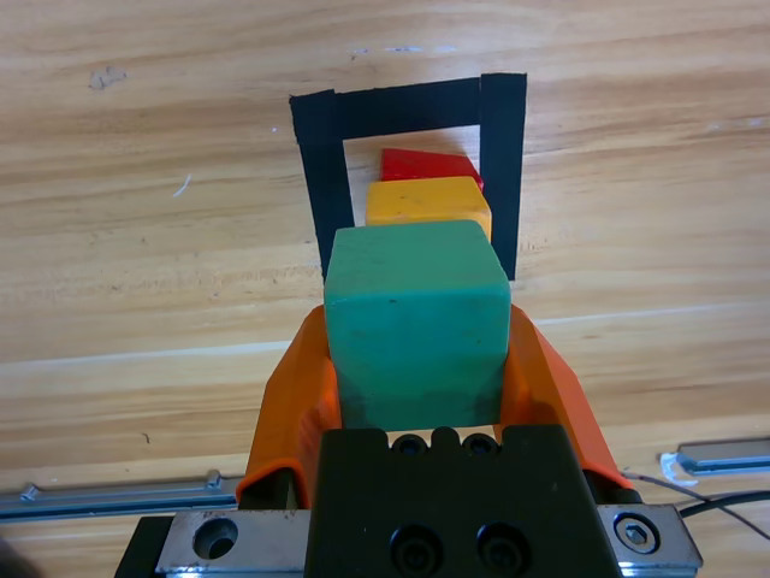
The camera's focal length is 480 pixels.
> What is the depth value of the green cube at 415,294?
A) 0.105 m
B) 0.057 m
A) 0.105 m
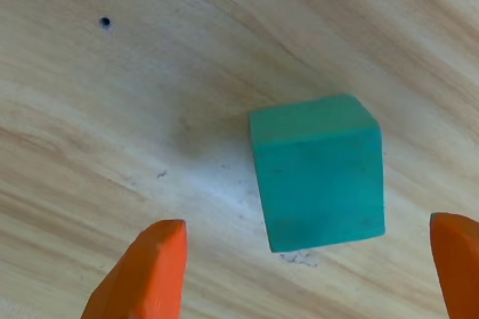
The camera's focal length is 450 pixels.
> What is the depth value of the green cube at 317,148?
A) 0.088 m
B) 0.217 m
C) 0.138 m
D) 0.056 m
C) 0.138 m
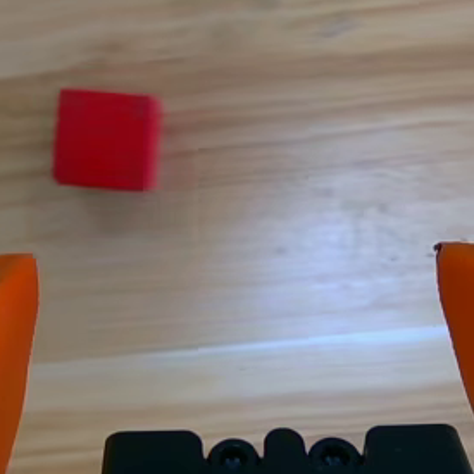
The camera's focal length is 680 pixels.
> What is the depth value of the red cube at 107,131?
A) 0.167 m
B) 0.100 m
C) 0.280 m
C) 0.280 m
